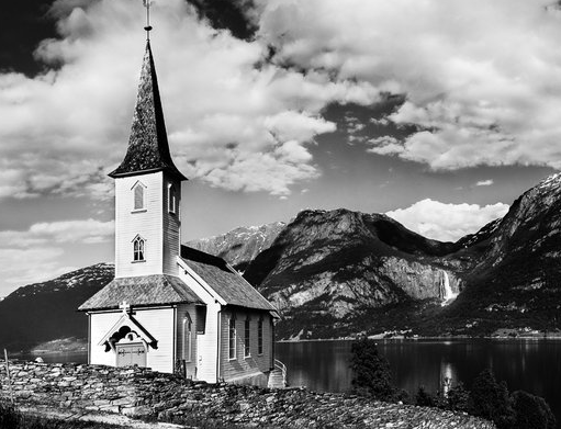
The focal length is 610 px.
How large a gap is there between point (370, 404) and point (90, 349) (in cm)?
2032

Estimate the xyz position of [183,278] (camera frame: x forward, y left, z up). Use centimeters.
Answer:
(4162, 658, -434)

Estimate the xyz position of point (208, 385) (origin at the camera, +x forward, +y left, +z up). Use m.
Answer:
(25.16, 3.00, -7.09)

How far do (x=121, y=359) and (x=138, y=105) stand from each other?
60.7ft

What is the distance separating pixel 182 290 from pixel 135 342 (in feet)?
15.1

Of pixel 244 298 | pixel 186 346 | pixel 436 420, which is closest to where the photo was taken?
pixel 436 420

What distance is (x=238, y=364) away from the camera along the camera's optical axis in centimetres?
4322

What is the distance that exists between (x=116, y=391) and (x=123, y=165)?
22.4 m

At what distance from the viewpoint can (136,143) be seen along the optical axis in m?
43.9

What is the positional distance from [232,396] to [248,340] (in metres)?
20.9

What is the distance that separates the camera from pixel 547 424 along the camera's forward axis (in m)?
78.3

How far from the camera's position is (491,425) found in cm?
3165

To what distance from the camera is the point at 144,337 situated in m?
37.0

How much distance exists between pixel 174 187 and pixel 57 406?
72.4 feet

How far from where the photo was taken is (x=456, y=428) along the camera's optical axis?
29.4 meters

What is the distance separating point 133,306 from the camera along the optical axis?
38571 millimetres

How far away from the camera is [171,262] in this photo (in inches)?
1639

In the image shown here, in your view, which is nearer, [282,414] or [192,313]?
[282,414]

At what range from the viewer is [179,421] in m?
23.7

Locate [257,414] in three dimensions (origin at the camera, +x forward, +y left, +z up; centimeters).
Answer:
(2486, 95, -818)

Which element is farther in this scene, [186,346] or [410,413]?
[186,346]

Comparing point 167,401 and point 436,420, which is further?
point 436,420

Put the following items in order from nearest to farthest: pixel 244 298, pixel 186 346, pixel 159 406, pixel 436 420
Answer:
pixel 159 406
pixel 436 420
pixel 186 346
pixel 244 298
